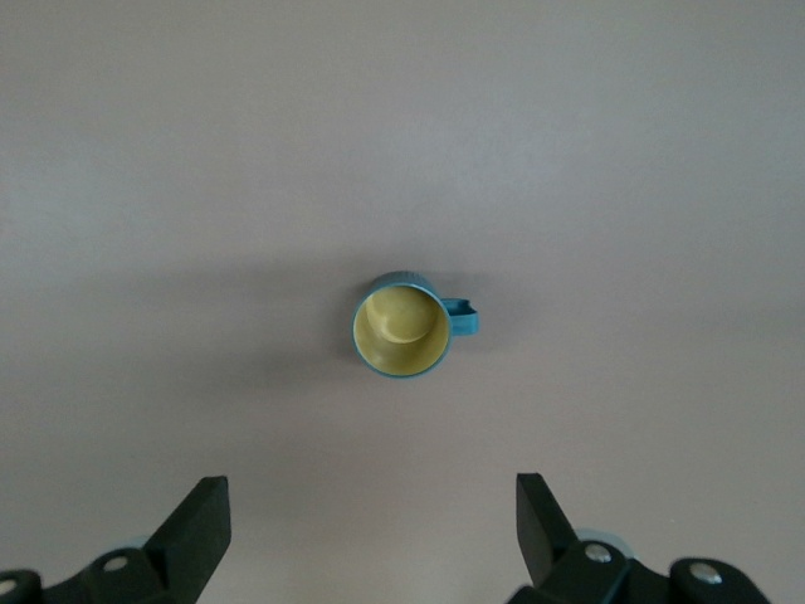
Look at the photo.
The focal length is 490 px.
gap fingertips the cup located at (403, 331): 13.3 inches
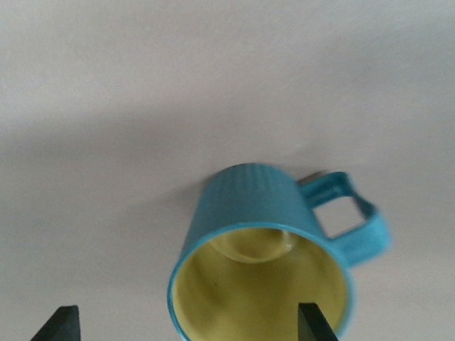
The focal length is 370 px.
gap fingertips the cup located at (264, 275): 3.7 inches
